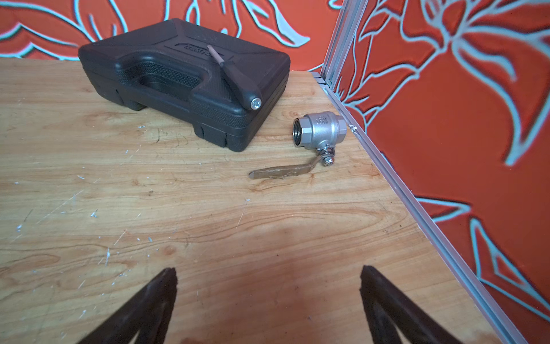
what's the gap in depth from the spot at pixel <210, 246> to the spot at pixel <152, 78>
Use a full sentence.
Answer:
The additional distance from the camera to the spot at pixel <152, 78>, beyond the spot at pixel <210, 246>, is 84 millimeters.
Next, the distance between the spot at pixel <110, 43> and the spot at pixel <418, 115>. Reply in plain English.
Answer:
Straight-line distance, the spot at pixel <110, 43> to the spot at pixel <418, 115>: 442 millimeters.
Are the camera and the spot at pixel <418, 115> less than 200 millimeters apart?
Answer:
Nope
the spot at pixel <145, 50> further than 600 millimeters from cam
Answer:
Nope
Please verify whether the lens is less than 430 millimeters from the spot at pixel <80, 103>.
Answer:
Yep
